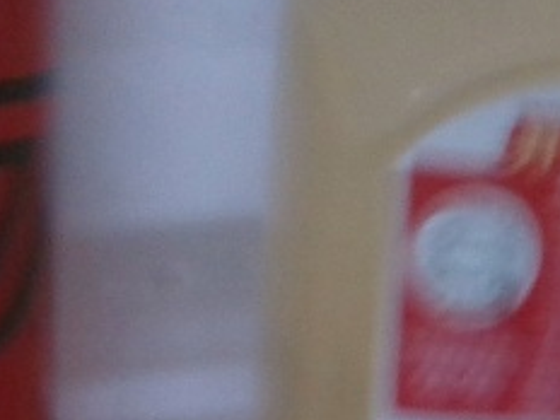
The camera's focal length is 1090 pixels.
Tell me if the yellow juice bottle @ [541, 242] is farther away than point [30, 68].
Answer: No
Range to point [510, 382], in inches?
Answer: Around 6.0 inches.
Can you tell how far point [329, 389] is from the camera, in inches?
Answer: Approximately 6.5 inches.
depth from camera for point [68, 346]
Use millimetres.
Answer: 183 millimetres.
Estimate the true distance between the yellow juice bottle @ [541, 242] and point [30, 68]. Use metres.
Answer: 0.081 metres or so.
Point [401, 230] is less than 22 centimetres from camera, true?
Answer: Yes
